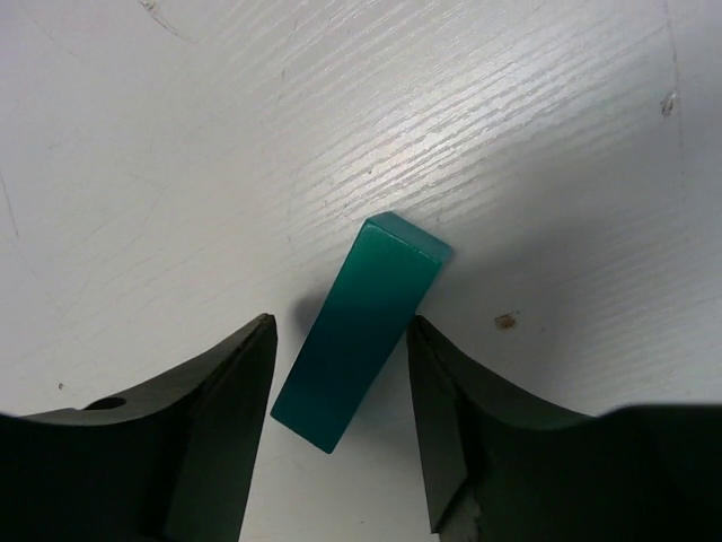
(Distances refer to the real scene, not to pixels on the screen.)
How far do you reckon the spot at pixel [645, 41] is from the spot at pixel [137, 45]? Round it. Roughly 6 inches.
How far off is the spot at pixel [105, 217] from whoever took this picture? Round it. 7 inches, roughly.
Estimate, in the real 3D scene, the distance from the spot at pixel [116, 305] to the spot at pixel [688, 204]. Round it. Best guess: 8 inches.
